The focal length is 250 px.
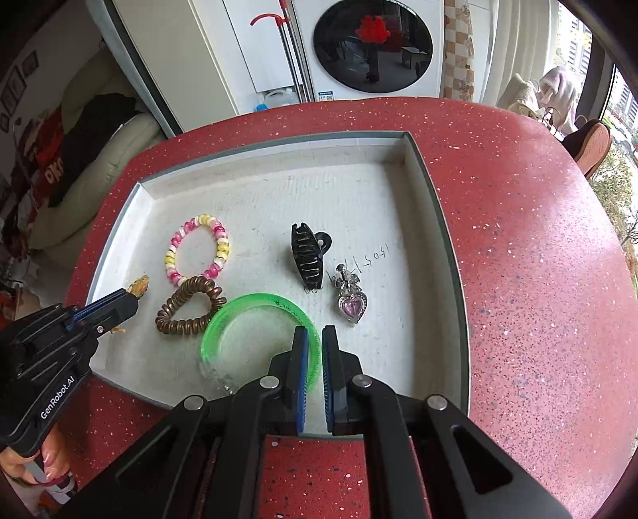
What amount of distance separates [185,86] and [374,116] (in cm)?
79.6

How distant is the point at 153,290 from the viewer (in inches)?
7.23

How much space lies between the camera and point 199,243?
0.633 feet

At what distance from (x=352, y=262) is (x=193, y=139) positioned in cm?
31.5

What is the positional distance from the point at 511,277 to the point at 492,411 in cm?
9.7

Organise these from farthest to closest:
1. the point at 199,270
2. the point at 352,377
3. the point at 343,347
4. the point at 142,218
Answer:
1. the point at 142,218
2. the point at 199,270
3. the point at 343,347
4. the point at 352,377

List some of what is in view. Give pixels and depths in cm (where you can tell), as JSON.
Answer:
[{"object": "heart pendant", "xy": [350, 306], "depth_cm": 14.2}, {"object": "tray", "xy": [434, 247], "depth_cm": 13.9}, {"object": "round red speckled table", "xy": [538, 280]}]

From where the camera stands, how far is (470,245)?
15.5 cm

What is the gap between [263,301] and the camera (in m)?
0.14

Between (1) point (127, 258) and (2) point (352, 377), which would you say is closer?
(2) point (352, 377)

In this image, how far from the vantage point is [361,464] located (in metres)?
0.11

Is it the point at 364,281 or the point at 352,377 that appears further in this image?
the point at 364,281

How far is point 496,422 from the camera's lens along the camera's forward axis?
3.93 inches

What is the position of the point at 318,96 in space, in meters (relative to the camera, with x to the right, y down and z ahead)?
(0.030, -0.803, 0.908)

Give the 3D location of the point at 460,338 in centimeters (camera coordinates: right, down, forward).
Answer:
(7.3, 3.2, 10.2)

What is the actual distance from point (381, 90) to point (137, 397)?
1.23 meters

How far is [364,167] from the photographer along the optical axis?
0.653 ft

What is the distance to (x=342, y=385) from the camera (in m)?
0.07
